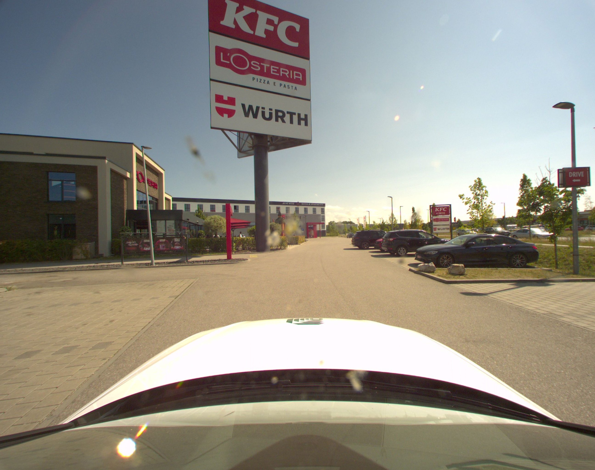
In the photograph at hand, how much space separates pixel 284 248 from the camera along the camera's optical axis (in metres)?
20.4

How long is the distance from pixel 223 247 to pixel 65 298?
12738mm

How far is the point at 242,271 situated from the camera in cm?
915

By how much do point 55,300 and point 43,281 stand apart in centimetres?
400

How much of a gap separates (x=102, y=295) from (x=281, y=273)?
5.29 m

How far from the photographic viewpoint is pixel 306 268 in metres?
10.1

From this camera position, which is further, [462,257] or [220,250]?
[220,250]

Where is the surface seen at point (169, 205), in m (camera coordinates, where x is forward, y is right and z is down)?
(30.00, -17.78, -3.72)

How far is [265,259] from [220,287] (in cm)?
680

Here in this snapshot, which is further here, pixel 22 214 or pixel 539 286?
pixel 22 214

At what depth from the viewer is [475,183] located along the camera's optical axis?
59.9 feet

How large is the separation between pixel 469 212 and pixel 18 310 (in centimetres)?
2408

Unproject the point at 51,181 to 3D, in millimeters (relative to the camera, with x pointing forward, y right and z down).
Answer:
(15270, -17125, -3548)

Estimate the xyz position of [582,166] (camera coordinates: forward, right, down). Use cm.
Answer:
(773, 975, -228)

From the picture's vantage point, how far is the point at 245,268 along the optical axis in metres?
10.00

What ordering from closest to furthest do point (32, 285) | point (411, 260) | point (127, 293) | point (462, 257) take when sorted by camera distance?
point (127, 293)
point (32, 285)
point (462, 257)
point (411, 260)

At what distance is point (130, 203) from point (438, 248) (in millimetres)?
23191

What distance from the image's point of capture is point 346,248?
70.7ft

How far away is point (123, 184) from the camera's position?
18863 millimetres

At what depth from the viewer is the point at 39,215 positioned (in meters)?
15.0

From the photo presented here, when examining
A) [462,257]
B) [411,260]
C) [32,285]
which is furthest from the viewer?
[411,260]

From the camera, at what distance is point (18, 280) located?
8.00 meters

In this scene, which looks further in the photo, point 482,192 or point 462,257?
point 482,192
